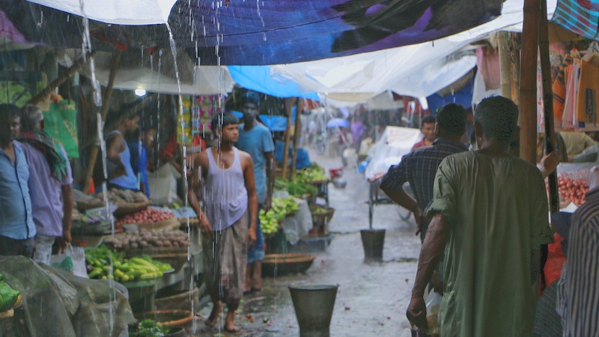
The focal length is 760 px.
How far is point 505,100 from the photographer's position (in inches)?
148

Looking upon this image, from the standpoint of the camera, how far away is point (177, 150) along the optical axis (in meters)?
12.5

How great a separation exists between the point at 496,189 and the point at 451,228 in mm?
294

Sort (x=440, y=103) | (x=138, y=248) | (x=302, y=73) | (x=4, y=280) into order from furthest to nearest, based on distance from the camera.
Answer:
(x=440, y=103)
(x=302, y=73)
(x=138, y=248)
(x=4, y=280)

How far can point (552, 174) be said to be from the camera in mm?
4887

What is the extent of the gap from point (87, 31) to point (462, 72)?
7766 millimetres

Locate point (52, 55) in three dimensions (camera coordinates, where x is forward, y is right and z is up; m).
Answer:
(8.02, -2.61, 1.20)

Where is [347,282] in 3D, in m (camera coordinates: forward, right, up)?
(10.24, 0.64, -1.54)

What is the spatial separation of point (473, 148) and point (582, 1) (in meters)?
1.54

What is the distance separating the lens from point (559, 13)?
5.95m

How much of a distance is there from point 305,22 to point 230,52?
1.19 m

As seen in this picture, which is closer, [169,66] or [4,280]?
[4,280]

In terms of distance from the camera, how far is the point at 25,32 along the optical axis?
5652 mm

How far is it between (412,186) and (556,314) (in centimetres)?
195

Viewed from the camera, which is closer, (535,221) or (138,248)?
(535,221)

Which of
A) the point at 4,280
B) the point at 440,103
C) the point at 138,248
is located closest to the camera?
the point at 4,280

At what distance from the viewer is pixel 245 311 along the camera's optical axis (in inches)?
341

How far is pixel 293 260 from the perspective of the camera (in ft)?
35.1

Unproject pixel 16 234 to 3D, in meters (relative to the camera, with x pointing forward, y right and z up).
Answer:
(6.03, -2.25, -0.53)

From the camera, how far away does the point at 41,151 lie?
662 centimetres

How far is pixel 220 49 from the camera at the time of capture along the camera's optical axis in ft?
21.1

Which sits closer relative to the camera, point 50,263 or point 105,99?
point 50,263

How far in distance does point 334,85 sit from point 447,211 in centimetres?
710
